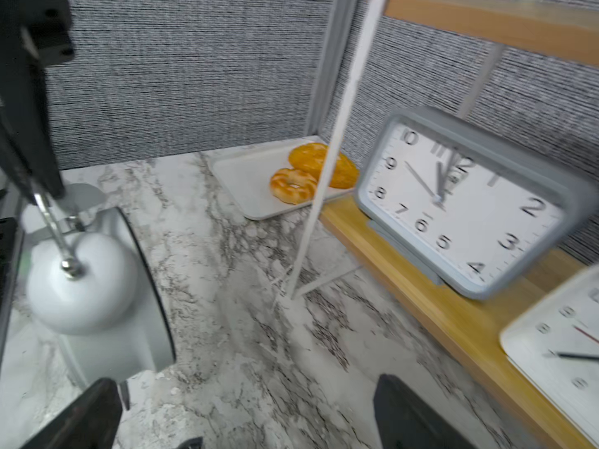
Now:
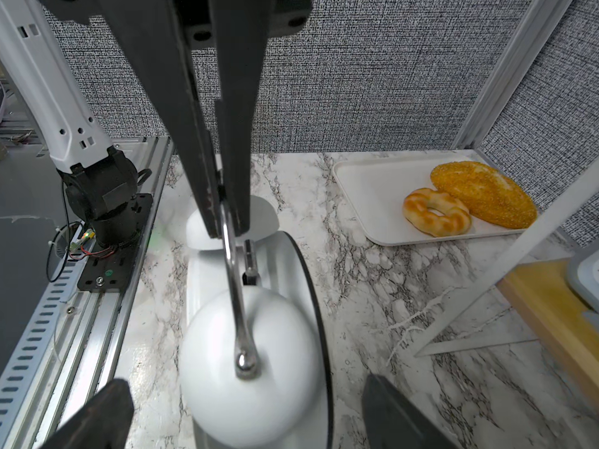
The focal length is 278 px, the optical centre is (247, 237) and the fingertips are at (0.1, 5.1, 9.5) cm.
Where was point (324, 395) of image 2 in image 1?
[150, 292]
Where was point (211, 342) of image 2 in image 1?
[48, 269]
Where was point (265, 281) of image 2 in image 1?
[90, 229]
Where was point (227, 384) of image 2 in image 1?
[63, 288]
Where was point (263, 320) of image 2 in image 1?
[84, 245]
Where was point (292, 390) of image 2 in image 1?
[110, 280]
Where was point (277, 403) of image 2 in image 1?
[99, 289]
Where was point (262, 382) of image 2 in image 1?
[86, 279]
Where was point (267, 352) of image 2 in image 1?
[89, 261]
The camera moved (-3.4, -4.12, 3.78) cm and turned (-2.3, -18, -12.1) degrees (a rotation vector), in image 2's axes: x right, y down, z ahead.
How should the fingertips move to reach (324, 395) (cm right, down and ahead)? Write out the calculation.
In image 1: (150, 292)
Lens distortion: small
Corrected for the turn = (150, 292) rotated by (2.3, 18, 12.1) degrees = (233, 266)
Shift in y = 266 - 395 = -129 px
Pixels from centre = 266 - 237 = 29 px
Depth = (focal length · move down - pixels from centre · move ahead) / shift = (278 · (-4.12) - 29 · 3.78) / (-129) = (-1145.36 - 109.62) / (-129) = -1254.98 / (-129) = 9.7 cm
Right of the camera ≈ 2.7 cm
Down from the camera ≈ 5.2 cm
From the fingertips = (right, down, depth) - fingertips = (2.7, 5.2, 9.7) - (0.1, 5.1, 9.5) = (2.6, 0.1, 0.2) cm
Is that point where the fingertips would close? maybe
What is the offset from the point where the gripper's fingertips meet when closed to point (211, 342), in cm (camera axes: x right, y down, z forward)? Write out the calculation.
In image 1: (48, 269)
Lens distortion: small
Corrected for the turn = (48, 269) rotated by (2.3, 18, 12.1) degrees = (158, 226)
Shift in y = 226 - 342 = -116 px
Pixels from centre = 226 - 237 = -11 px
Depth = (focal length · move down - pixels from centre · move ahead) / shift = (278 · (-4.12) - (-11) · 3.78) / (-116) = (-1145.36 - (-41.58)) / (-116) = -1103.78 / (-116) = 9.5 cm
Right of the camera ≈ -1.3 cm
Down from the camera ≈ 3.4 cm
From the fingertips = (right, down, depth) - fingertips = (-1.3, 3.4, 9.5) - (0.1, 5.1, 9.5) = (-1.4, -1.7, 0.0) cm
Is that point where the fingertips would close? maybe
